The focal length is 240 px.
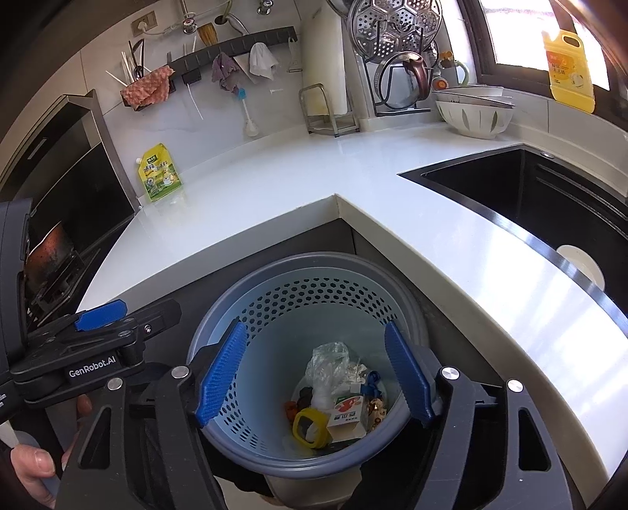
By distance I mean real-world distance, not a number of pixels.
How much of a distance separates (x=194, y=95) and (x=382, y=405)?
96.3 cm

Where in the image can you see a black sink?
[530,196]

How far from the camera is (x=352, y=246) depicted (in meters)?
0.370

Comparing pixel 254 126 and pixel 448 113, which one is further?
pixel 254 126

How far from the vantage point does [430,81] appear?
46.9cm

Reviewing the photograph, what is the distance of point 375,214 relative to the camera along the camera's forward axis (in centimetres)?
23.8

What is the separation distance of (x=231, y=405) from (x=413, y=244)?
0.288 meters

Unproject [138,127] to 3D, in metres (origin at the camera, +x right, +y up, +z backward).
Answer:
(-0.590, 0.467, -0.539)

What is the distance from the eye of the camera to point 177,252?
29.2 centimetres

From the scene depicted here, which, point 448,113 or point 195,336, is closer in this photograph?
point 195,336

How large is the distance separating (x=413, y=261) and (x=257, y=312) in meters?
0.239

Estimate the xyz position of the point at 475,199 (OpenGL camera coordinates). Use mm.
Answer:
(285, 121, -350)

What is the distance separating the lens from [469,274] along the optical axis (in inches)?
5.89

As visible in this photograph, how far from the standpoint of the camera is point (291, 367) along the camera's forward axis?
16.90 inches

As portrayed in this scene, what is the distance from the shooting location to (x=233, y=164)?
67.6 centimetres

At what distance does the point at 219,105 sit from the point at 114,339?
804 millimetres

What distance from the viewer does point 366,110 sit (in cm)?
55.6

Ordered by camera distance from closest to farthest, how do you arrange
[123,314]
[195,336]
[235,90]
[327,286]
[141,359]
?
1. [141,359]
2. [123,314]
3. [195,336]
4. [327,286]
5. [235,90]

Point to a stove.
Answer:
(51, 259)
